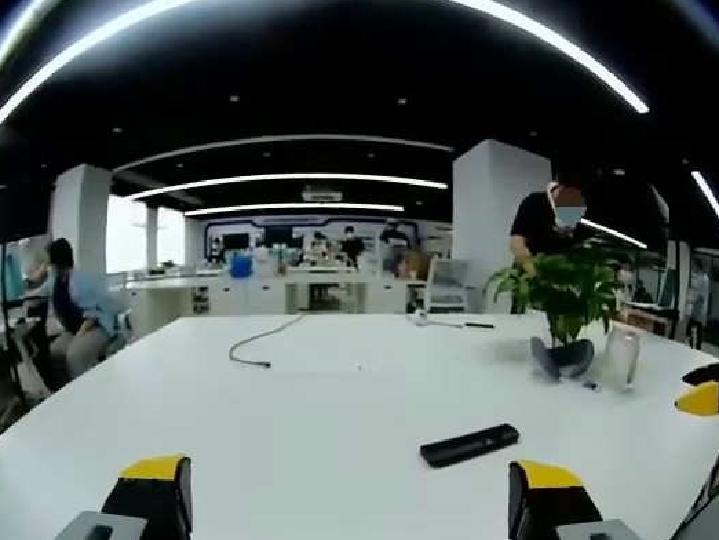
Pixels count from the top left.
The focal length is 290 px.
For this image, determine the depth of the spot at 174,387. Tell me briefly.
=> 0.451 meters or so.
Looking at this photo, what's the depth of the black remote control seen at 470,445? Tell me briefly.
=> Somewhere near 0.307 meters.
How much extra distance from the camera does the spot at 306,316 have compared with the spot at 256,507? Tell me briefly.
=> 0.909 meters more distance.
